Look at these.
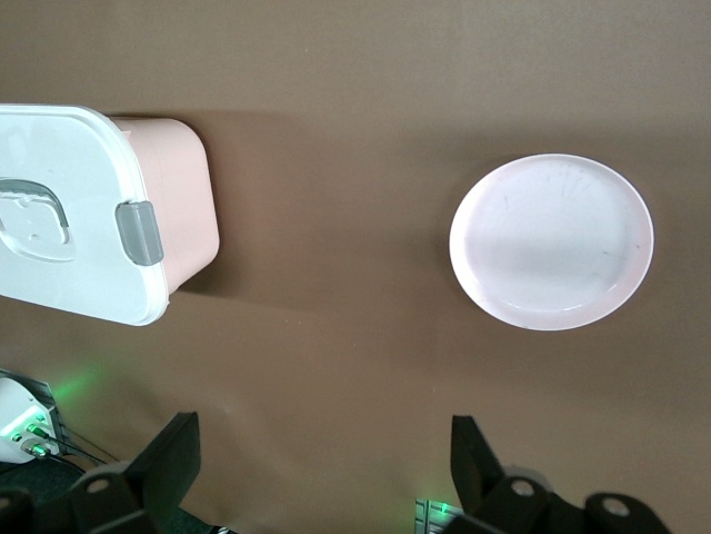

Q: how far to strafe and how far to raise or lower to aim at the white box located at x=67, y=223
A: Left 29.9 cm, then up 7.3 cm
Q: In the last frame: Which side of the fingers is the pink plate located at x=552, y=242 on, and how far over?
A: Right 20.8 cm
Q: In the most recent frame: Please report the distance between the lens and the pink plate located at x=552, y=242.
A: About 43.0 cm
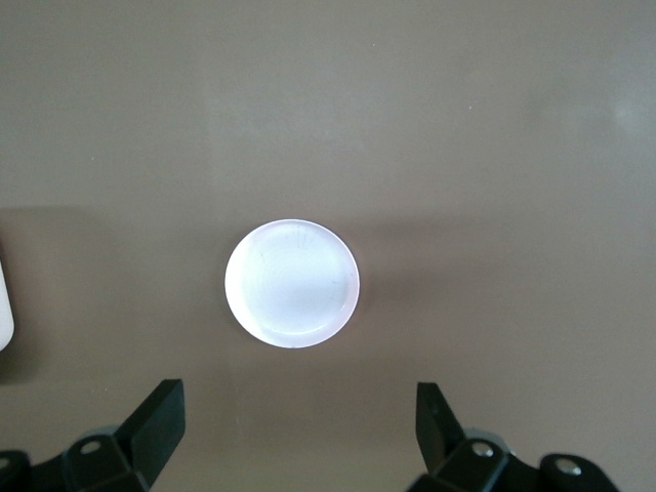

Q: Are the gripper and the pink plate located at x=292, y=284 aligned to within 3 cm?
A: Nope
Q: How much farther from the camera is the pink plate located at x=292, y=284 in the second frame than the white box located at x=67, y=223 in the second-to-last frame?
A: 10.5 cm
